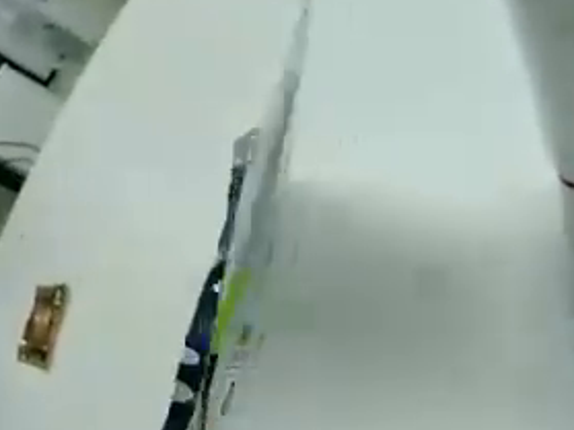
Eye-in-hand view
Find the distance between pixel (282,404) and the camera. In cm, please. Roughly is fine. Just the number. 15
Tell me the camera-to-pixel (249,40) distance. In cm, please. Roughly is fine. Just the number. 28
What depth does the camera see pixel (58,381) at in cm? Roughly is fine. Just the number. 23
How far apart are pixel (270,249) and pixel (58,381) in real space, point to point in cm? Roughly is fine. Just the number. 17
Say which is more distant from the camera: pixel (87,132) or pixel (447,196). pixel (87,132)
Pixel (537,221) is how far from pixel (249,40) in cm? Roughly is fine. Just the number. 22
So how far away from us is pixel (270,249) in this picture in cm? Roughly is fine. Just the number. 19
